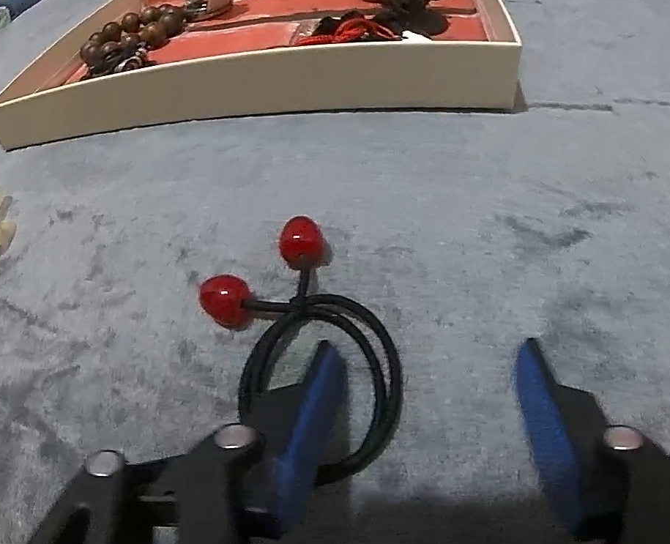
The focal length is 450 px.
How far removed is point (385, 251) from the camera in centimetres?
14.9

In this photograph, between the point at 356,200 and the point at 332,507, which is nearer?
the point at 332,507

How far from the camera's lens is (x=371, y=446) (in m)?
0.11

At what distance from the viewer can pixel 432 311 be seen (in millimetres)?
132

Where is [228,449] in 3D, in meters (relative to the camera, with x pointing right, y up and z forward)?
(-0.021, -0.033, 0.078)

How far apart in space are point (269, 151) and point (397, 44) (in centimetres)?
7.1

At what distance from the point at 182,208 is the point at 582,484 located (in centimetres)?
16.4

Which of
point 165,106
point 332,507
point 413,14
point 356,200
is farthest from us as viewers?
point 413,14

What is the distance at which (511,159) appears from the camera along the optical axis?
170 millimetres

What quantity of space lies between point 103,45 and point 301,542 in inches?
13.67

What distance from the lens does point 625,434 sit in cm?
7.0

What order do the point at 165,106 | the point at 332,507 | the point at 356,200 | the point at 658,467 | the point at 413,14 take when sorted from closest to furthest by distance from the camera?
the point at 658,467, the point at 332,507, the point at 356,200, the point at 165,106, the point at 413,14

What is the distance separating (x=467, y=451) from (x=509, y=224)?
0.08 metres

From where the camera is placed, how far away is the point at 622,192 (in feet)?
0.49

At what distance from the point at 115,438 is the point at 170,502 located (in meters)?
0.06

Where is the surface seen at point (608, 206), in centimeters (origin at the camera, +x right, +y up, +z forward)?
(10.1, 2.4, 14.6)

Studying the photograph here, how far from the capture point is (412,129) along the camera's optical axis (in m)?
0.19

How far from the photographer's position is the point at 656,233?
0.13 metres

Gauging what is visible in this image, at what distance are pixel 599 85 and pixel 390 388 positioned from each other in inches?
7.97

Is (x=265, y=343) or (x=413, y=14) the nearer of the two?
(x=265, y=343)

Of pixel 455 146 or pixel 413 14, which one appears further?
pixel 413 14

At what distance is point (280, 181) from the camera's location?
0.18m

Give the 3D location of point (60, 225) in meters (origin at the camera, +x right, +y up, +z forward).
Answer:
(-0.128, 0.018, 0.180)
